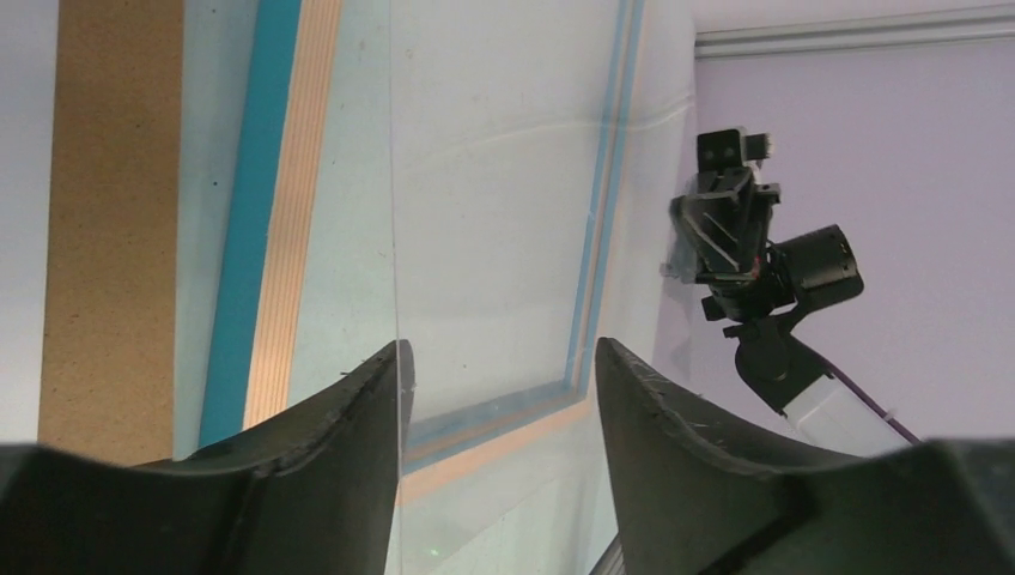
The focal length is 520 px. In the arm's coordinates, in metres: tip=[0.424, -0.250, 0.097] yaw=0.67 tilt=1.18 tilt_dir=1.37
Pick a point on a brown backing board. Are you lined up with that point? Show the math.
Brown backing board: at (110, 282)
Going straight down, the gripper lands at: (301, 312)
Offset right in the image ~ -0.060 m
Offset up in the image ~ 0.024 m
Image right, in the arm's axes = (cos(yaw), sin(yaw)) = (cos(0.67), sin(0.67)) = (0.784, 0.621)
Image up, in the arm's axes = (-sin(yaw), cos(yaw)) = (-0.621, 0.784)
Move = offset right * image right + offset up * image up = -0.060 * (0.784, 0.621) + 0.024 * (-0.621, 0.784) = (-0.062, -0.018) m
New position = tip + move = (0.424, -0.250) + (-0.062, -0.018) = (0.362, -0.268) m
Distance to move = sqrt((-0.062)**2 + (-0.018)**2) = 0.065 m
Lined up (within 0.02 m)? 0.065 >= 0.02, so no
